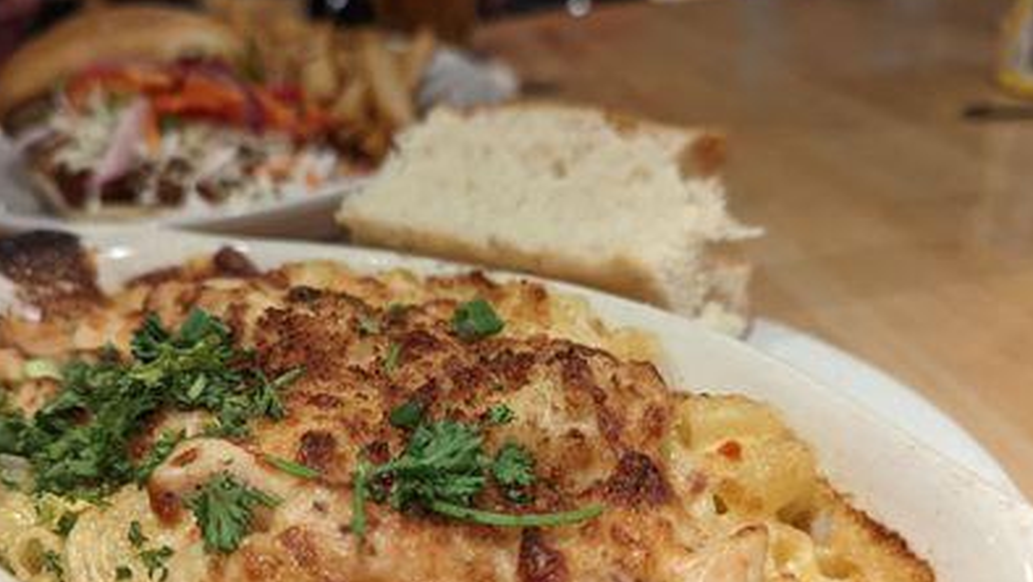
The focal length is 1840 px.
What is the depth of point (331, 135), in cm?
59.6
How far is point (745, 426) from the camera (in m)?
0.357
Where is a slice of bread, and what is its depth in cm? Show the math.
Position in the image: (565, 205)
Endpoints: (381, 169), (759, 232)
Size in pixels = √((759 − 381)² + (232 − 169)²) = 383 px
Actual size ≈ 10.0 cm
Depth = focal length × actual size / size in pixels = 1840 × 10.0 / 383 = 48.0 cm
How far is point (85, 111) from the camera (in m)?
0.594
